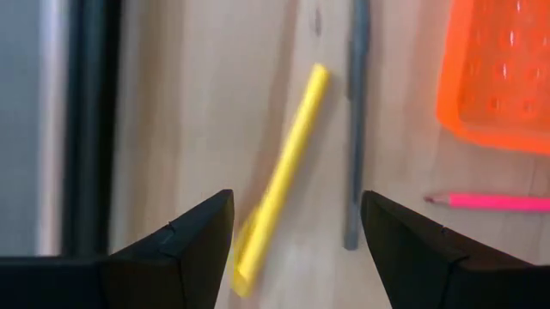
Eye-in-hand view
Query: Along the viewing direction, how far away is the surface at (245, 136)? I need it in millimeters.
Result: Somewhere near 163 millimeters.
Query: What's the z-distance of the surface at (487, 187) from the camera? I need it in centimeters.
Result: Roughly 16.1 centimeters from the viewpoint.
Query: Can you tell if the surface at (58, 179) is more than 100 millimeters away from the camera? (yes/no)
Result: Yes
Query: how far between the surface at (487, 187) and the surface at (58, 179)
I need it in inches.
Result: Around 9.8 inches, point to point.
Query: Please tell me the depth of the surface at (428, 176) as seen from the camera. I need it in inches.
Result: Close to 6.4 inches.
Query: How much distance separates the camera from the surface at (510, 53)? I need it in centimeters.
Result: That's 14.9 centimeters.
